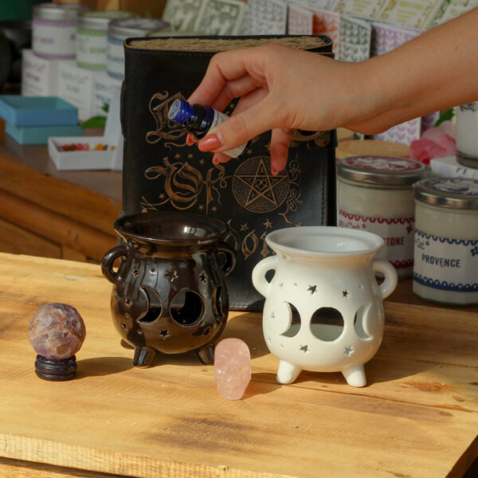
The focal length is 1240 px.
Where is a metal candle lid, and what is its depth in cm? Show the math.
Location: (382, 170)
Endpoints: (337, 168), (427, 172)
Size in the image = √((427 − 337)² + (172 − 168)²) = 90 px
True size ≈ 7.4 cm
Distance = focal length × true size ÷ size in the image = 1240 × 7.4 ÷ 90 = 102.0 cm
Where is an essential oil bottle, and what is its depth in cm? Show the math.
Location: (200, 121)
Endpoints: (172, 103), (244, 149)
Size in the image = √((244 − 172)² + (149 − 103)²) = 85 px
True size ≈ 5.5 cm
Distance = focal length × true size ÷ size in the image = 1240 × 5.5 ÷ 85 = 80.2 cm
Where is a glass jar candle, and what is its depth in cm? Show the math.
Location: (447, 240)
Endpoints: (445, 178), (447, 302)
Size in the image = √((447 − 445)² + (302 − 178)²) = 124 px
True size ≈ 9.6 cm
Distance = focal length × true size ÷ size in the image = 1240 × 9.6 ÷ 124 = 96.0 cm
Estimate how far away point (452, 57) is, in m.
0.769
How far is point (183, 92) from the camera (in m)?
0.865
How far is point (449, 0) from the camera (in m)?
1.338
